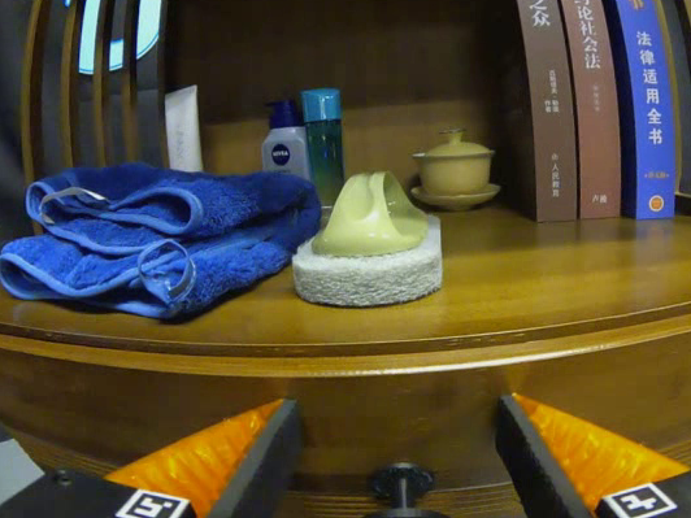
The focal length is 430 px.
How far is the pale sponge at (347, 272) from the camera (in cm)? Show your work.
Real size: about 6.8 cm
Edge pixels: (295, 283), (440, 254)
Size in pixels = sqrt((440 - 295)^2 + (283 - 254)^2) = 148 px
Distance from the camera = focal length * real size / size in pixels = 430 * 6.8 / 148 = 19.8 cm
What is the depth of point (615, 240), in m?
0.254
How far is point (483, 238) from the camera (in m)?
0.290
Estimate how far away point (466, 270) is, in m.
0.223
